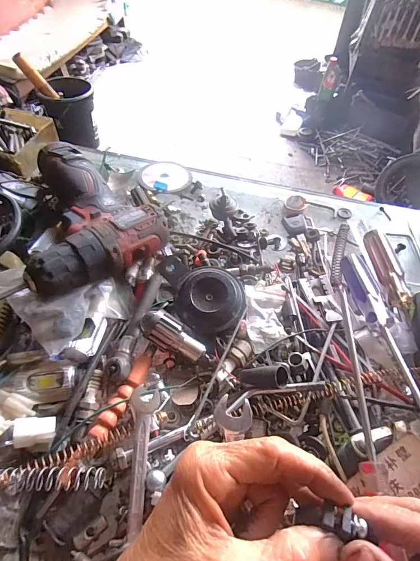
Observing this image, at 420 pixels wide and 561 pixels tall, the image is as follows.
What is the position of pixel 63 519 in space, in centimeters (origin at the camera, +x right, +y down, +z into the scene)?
(-10.1, 16.4, 23.6)

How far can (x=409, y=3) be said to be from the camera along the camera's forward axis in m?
1.924

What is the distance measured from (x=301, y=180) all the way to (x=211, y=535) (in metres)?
2.214

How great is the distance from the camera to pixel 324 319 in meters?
0.340

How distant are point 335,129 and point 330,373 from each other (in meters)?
2.535

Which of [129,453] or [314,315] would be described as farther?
[314,315]

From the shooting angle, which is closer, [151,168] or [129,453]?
[129,453]

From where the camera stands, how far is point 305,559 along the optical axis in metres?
0.153

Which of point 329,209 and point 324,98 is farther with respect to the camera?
point 324,98

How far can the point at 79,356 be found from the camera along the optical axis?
30.4 centimetres

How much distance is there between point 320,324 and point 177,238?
7.65 inches

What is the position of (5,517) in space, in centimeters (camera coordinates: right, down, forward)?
(-14.4, 16.7, 24.1)

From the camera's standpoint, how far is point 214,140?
94.39 inches

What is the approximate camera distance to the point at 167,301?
348 millimetres

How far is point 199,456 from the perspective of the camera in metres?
0.179

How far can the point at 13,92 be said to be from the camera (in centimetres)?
196.7

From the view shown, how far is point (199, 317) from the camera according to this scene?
0.324 metres

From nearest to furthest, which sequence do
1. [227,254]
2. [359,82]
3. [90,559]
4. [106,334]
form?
[90,559] < [106,334] < [227,254] < [359,82]

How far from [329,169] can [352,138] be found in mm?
333

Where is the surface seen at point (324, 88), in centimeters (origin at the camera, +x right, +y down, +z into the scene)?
(75.8, -127.2, 226.7)

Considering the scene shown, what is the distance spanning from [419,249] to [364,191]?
1.807m

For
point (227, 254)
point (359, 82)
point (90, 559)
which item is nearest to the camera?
point (90, 559)

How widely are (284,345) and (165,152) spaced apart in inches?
83.53
